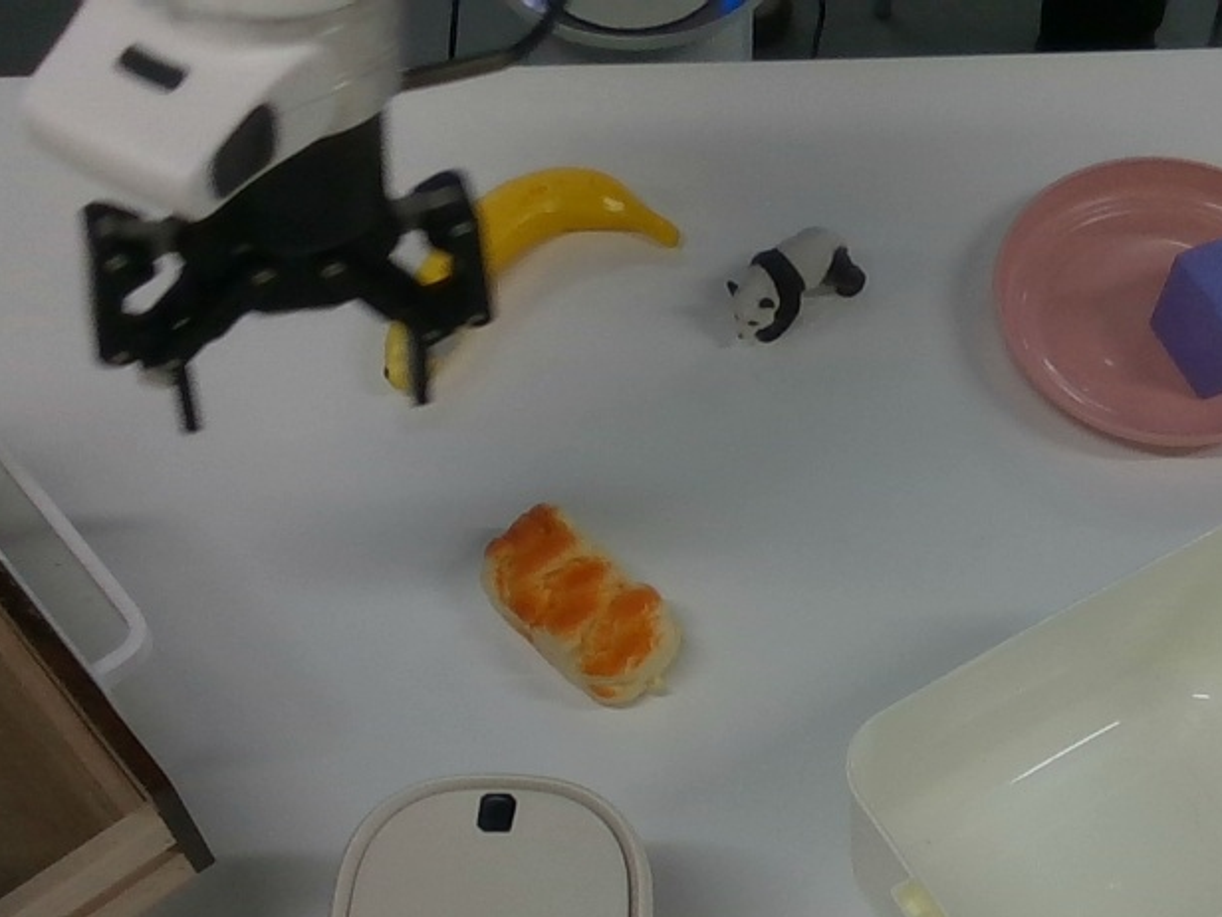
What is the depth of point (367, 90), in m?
0.572
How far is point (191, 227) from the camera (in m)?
0.629
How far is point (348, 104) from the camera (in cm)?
56.8
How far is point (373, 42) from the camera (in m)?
0.560
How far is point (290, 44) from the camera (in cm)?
53.7
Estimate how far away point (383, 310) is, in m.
0.681
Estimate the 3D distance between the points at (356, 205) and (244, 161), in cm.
7.3
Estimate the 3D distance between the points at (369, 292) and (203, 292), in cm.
6.4
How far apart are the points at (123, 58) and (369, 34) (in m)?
0.074
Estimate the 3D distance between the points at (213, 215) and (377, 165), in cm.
5.9
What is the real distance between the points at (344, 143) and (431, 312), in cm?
11.7
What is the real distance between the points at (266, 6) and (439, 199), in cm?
14.2
